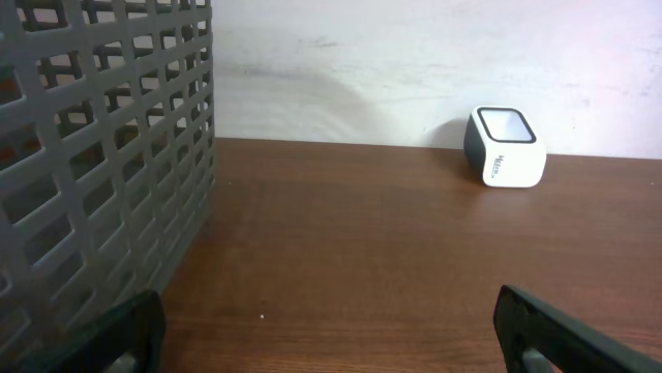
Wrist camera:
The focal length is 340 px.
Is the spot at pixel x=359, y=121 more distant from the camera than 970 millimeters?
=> no
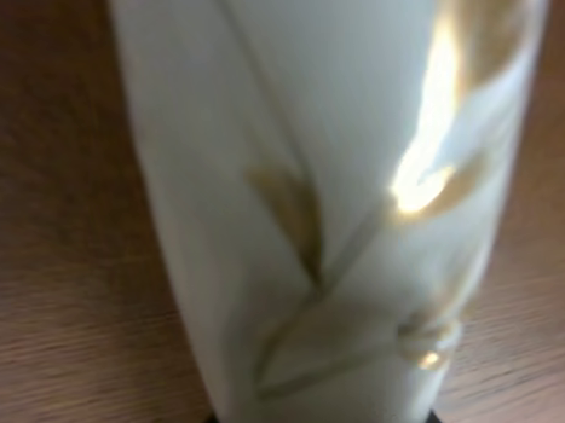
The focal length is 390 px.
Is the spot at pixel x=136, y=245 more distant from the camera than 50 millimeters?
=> yes
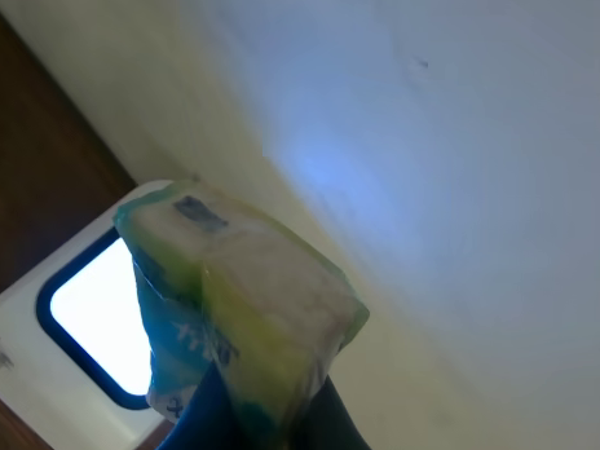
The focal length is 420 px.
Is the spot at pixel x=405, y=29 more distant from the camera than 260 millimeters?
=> no
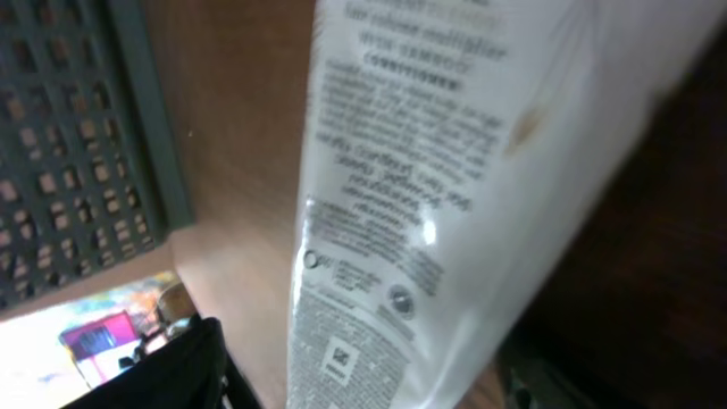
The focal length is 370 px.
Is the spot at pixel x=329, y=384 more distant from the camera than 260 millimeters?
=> no
